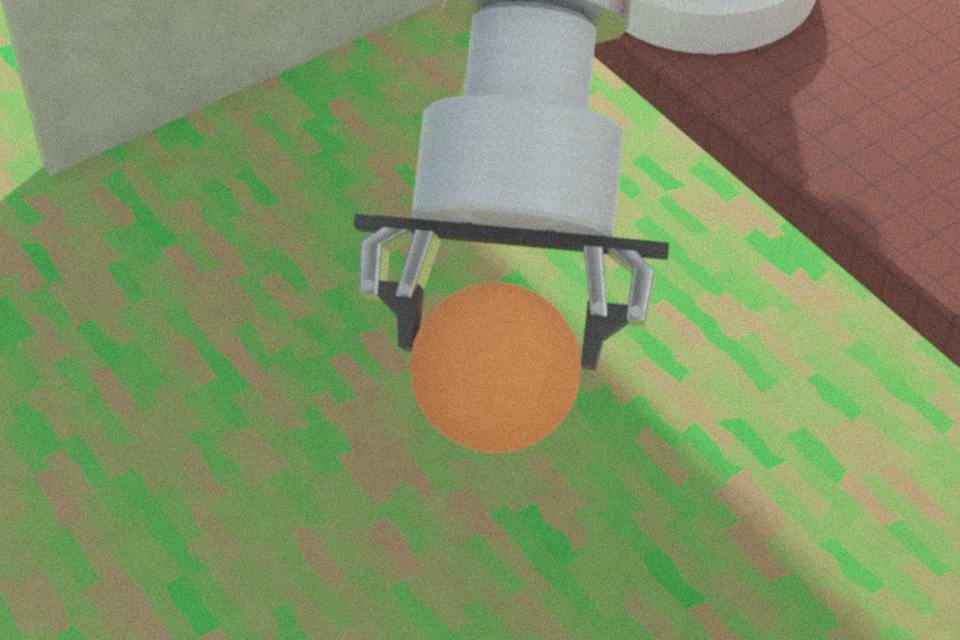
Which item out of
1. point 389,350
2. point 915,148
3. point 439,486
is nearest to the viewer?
point 915,148

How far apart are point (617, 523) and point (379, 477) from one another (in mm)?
264

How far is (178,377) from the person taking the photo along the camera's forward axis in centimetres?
204.3

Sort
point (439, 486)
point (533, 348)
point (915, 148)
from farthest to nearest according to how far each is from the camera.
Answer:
point (439, 486), point (915, 148), point (533, 348)

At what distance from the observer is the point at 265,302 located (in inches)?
83.44

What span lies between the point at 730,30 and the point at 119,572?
111.0cm

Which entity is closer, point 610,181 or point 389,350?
point 610,181

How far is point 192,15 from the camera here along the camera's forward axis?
2241 millimetres

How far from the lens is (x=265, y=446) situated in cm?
197.6

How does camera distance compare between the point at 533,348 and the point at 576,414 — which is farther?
the point at 576,414

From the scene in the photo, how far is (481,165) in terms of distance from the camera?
69.7 cm

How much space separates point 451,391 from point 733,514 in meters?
1.264

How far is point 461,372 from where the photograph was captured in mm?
693

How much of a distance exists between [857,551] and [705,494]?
0.560ft

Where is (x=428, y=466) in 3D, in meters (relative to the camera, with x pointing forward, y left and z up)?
(1.957, 0.056, -0.161)

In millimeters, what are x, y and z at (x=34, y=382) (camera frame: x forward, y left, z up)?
(2038, 508, -71)

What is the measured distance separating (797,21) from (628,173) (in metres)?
1.264

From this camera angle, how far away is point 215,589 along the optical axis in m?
1.852

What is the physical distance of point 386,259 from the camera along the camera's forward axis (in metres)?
0.741

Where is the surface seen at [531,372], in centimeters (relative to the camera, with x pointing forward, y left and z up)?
(69.2, -2.0, -2.0)

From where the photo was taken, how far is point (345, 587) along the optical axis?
1.853m

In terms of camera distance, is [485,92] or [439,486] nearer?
[485,92]

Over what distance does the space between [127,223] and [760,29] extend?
136.0 centimetres
